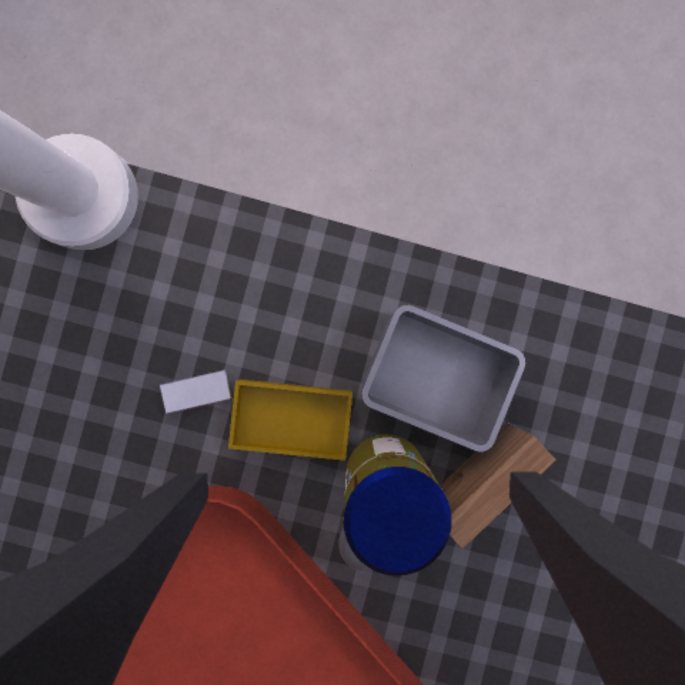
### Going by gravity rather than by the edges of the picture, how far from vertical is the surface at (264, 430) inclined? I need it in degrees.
About 90°

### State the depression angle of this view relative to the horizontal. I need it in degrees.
About 89°

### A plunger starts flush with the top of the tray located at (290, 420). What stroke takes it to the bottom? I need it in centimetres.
About 1.3 centimeters

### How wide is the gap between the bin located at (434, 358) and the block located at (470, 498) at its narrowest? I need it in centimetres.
About 1.1 centimeters

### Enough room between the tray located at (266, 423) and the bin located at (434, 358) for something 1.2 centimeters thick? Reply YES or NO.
NO

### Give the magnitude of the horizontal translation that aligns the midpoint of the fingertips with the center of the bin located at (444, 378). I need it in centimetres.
About 6.7 centimeters

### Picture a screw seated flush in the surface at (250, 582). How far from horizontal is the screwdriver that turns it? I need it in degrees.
About 90°

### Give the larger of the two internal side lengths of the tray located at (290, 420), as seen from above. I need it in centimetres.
About 8.8 centimeters

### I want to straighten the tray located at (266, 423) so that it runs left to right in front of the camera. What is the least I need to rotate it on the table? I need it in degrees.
About 6°

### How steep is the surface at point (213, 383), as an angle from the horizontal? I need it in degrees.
About 0°

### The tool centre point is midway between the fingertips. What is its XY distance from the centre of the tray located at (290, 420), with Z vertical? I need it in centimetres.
About 5.8 centimeters

